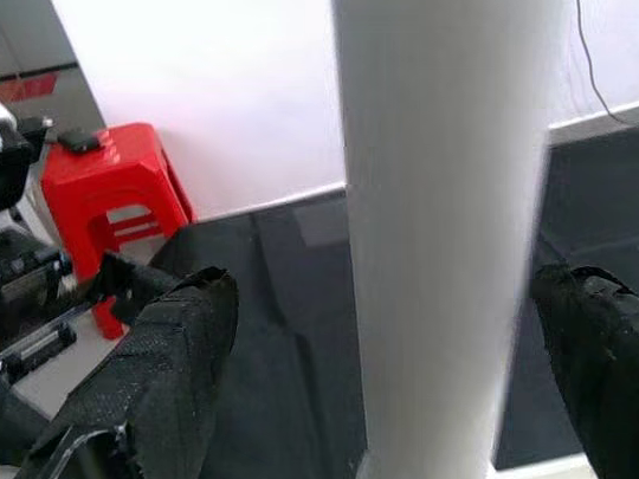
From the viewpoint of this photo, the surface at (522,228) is 8.9 centimeters away.
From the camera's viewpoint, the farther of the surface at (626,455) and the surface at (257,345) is the surface at (257,345).
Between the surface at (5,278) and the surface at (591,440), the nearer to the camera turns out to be the surface at (591,440).
